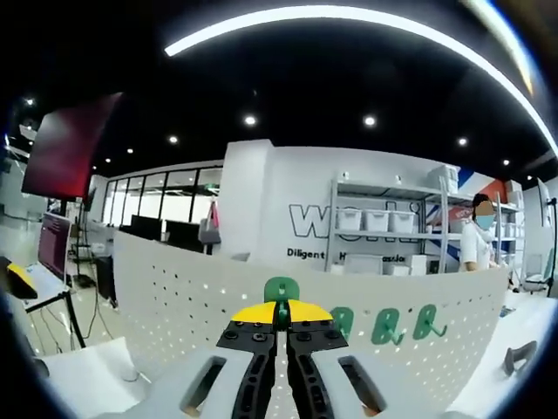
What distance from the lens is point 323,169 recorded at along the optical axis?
104.54 inches

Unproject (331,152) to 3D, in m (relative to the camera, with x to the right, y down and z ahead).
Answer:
(0.771, -0.987, 2.670)

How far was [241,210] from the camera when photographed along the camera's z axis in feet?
8.357

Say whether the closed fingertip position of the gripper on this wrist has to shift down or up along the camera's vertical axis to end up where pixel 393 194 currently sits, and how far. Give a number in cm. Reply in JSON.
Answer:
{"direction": "up", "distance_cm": 34.8}

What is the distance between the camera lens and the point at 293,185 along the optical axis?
8.911 ft

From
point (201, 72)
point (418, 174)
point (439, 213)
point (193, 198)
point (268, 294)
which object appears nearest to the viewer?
point (268, 294)

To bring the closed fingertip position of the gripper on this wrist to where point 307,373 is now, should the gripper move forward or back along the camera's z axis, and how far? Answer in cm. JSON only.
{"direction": "back", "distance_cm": 8.1}

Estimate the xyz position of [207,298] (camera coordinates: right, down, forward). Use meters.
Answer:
(-0.089, 0.099, 0.191)

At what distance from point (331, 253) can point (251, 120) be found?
6.523 ft

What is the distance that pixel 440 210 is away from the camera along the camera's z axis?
201.4cm

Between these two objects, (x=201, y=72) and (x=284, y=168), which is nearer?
(x=201, y=72)

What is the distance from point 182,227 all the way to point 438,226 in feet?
14.727

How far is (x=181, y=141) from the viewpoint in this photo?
3.454 meters

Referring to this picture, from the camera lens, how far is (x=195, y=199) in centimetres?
359.2

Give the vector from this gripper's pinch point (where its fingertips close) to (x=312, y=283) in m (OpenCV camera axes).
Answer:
(0.018, 0.009, 0.040)

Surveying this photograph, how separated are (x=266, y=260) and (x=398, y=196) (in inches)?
84.68

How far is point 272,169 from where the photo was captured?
9.264ft

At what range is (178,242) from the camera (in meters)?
3.326

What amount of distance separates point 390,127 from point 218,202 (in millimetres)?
2948

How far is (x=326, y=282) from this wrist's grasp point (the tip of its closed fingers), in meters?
0.049

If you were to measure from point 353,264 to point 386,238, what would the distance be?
0.858m

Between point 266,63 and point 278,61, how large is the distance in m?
0.154

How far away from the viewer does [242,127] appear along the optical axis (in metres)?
3.043

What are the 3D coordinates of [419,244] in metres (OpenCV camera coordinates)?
(2.061, 0.431, 2.174)

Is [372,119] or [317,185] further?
[317,185]

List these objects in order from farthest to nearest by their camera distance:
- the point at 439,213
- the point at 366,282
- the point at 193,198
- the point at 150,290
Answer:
1. the point at 193,198
2. the point at 439,213
3. the point at 150,290
4. the point at 366,282
